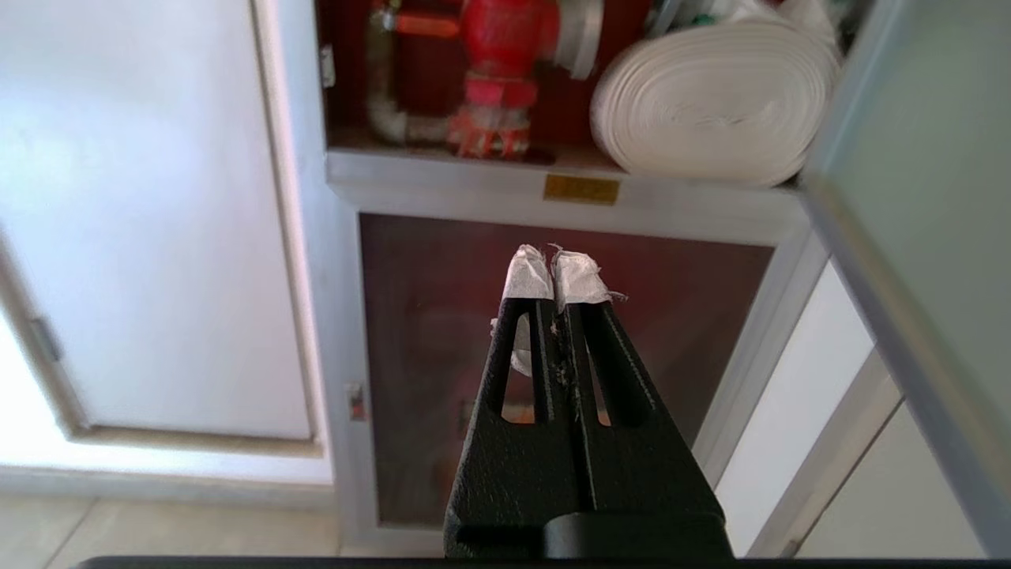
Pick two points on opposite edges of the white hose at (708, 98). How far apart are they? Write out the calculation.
Physical span: about 26.2 cm
Endpoints: (597, 89), (825, 108)
Span in the image = sqrt((825 - 597)^2 + (108 - 89)^2) = 229 px
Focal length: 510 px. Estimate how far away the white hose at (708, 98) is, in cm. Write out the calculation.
Depth = focal length * physical span / span in the image = 510 * 26.2 / 229 = 58.3 cm
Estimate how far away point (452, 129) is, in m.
0.65
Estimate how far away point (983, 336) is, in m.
0.31
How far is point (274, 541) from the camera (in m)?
1.22
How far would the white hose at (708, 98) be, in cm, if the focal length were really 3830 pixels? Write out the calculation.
Depth = focal length * physical span / span in the image = 3830 * 26.2 / 229 = 438.2 cm
